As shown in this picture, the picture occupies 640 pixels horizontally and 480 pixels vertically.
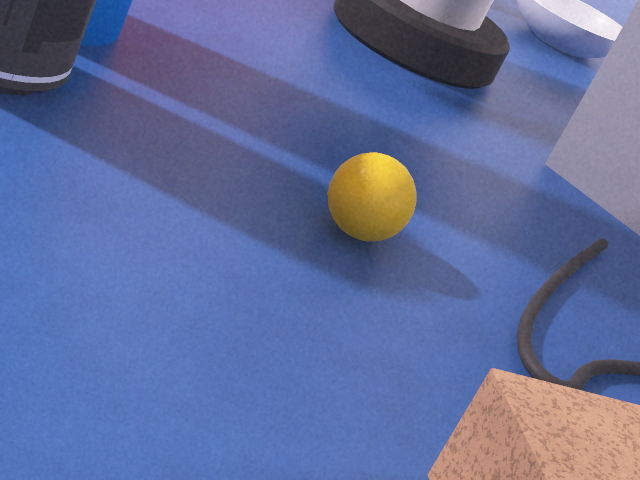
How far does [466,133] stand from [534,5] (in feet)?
1.10

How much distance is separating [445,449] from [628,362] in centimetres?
18.1

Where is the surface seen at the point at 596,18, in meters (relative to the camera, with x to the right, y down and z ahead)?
(0.265, -0.213, 1.173)

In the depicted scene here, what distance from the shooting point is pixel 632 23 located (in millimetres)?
769

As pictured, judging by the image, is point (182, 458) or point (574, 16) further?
point (574, 16)

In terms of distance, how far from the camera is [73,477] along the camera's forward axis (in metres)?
0.37

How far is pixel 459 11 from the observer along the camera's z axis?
2.872ft

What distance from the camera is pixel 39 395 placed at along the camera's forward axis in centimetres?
39.4

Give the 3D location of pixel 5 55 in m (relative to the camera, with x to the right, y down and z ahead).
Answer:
(-0.142, -0.083, 0.551)

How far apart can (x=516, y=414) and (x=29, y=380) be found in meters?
0.16

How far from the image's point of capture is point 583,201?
784 millimetres

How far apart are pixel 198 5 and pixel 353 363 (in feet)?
1.23

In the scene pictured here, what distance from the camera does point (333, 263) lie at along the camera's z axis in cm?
56.1

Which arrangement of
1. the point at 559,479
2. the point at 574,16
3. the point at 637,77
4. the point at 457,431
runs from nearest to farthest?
the point at 559,479
the point at 457,431
the point at 637,77
the point at 574,16

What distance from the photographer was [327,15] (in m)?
0.90

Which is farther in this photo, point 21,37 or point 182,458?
point 21,37

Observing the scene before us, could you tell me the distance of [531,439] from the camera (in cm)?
39.3
